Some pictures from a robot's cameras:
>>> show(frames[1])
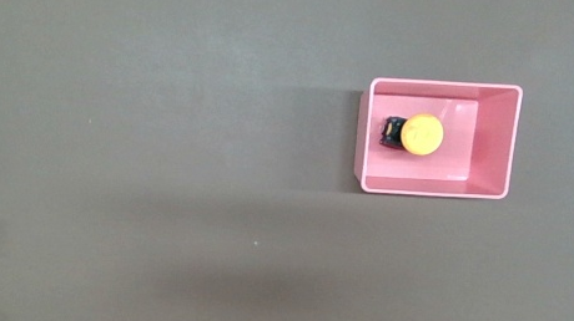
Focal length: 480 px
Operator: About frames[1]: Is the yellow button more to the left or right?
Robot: Right.
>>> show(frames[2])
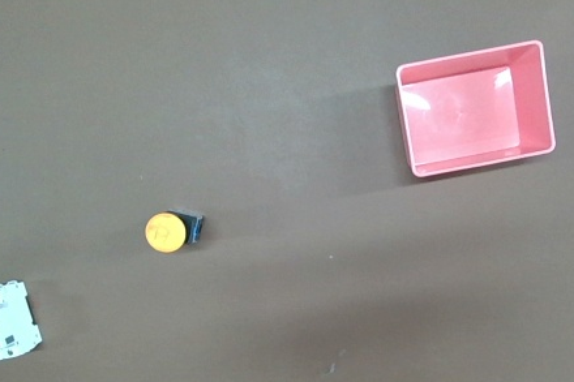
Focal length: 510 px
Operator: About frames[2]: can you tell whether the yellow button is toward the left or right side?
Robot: Left.
